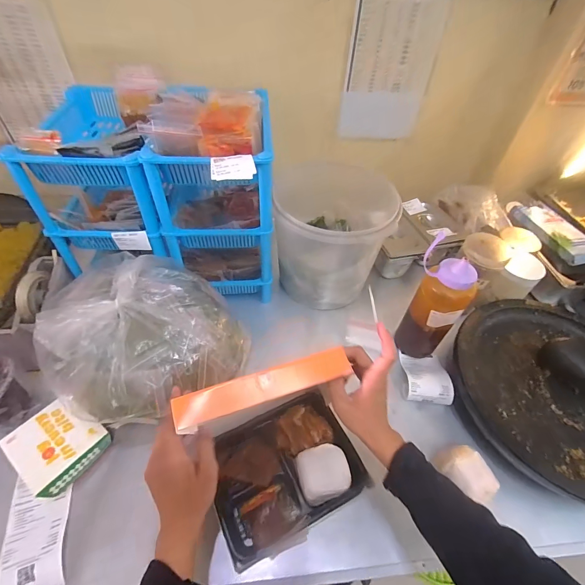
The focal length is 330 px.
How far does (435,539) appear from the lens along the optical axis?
0.37m

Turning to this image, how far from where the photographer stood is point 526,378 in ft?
2.00

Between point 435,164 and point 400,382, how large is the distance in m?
0.64

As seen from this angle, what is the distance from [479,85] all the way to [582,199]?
39.0 cm

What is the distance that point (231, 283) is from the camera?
0.66 metres

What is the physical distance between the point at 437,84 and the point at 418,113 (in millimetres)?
72

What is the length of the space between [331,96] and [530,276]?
628 millimetres

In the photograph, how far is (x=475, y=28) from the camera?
0.74 meters

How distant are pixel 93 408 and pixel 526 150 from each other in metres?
1.12

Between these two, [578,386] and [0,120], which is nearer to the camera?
[578,386]

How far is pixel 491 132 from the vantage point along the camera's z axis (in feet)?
2.88

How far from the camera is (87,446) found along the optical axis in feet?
1.59

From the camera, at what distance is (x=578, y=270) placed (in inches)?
29.78

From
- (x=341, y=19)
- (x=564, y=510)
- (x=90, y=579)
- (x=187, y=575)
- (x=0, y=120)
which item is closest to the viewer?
(x=187, y=575)

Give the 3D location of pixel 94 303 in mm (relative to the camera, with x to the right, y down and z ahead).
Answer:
(-301, 16, 499)

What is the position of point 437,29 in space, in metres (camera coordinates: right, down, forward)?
(0.325, -0.588, 0.735)

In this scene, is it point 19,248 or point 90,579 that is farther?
point 19,248

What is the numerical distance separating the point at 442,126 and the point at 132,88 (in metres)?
0.76

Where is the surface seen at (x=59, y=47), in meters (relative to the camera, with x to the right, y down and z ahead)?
(-0.498, -0.524, 0.703)

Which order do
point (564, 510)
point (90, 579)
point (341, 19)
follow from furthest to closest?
point (341, 19)
point (564, 510)
point (90, 579)

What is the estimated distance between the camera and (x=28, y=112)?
78.7 cm

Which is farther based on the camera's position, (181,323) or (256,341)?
(256,341)

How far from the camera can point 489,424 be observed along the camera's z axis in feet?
1.74
